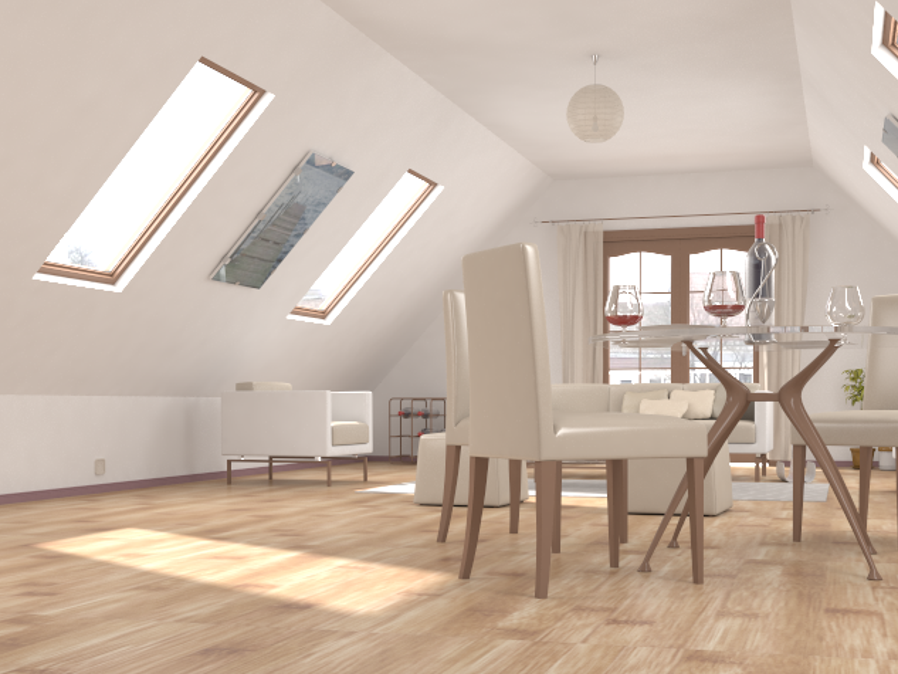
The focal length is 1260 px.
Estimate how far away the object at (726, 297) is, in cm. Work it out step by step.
Edges: (720, 269), (720, 324)
Physical span: about 17.3 cm
Span in pixels = 324 - 269 = 55 px
Distance = focal length * physical span / span in pixels = 1260 * 17.3 / 55 = 396.3 cm
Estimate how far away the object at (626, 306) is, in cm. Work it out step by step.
Edges: (624, 284), (624, 329)
Physical span: about 15.9 cm
Span in pixels = 329 - 284 = 45 px
Distance = focal length * physical span / span in pixels = 1260 * 15.9 / 45 = 445.2 cm
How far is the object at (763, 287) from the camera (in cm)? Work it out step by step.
Edges: (762, 238), (756, 325)
Physical span: about 29.8 cm
Span in pixels = sqrt((762 - 756)^2 + (325 - 238)^2) = 87 px
Distance = focal length * physical span / span in pixels = 1260 * 29.8 / 87 = 431.6 cm
